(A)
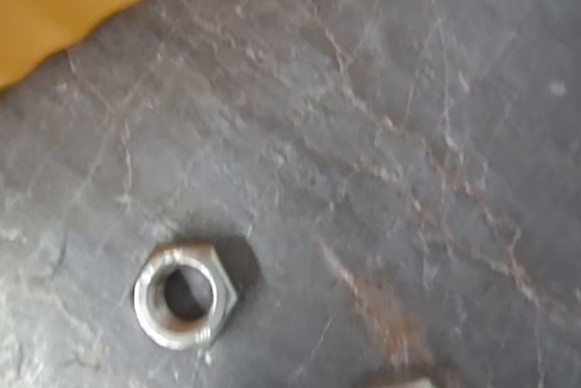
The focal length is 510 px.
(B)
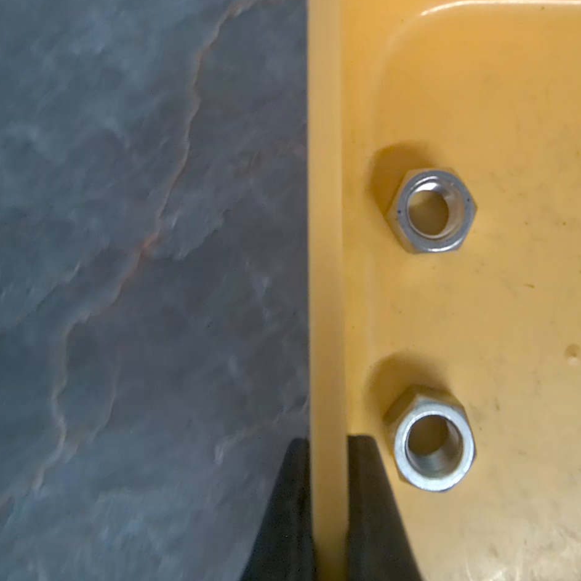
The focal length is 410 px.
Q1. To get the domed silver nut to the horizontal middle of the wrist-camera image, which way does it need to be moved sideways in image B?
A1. left

